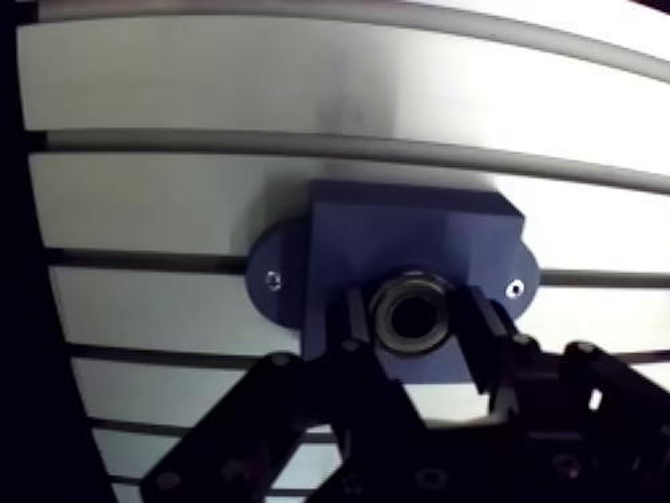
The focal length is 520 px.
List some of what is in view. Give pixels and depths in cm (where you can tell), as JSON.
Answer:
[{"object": "blue housing", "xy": [417, 225], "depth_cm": 17.2}, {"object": "metal ring bearing", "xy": [412, 311]}]

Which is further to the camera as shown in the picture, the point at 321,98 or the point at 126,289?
the point at 126,289

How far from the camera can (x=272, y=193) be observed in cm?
18.9

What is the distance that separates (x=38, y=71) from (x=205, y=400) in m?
0.165

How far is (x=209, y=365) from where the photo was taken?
227 mm

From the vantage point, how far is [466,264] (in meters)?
0.180

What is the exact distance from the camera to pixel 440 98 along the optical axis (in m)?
0.175

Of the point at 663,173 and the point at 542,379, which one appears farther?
the point at 663,173

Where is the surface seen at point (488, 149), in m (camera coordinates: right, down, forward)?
(0.061, -0.040, 0.194)

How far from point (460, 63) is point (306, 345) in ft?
0.386

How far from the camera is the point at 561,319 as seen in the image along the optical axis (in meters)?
0.228

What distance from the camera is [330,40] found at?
0.536 feet

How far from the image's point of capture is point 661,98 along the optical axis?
178mm

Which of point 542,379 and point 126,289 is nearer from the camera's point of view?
point 542,379

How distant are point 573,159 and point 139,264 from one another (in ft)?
0.599

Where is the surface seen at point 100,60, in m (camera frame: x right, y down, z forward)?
(-0.082, -0.068, 0.159)

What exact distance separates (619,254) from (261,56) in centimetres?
17.8

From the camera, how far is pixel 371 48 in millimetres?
166
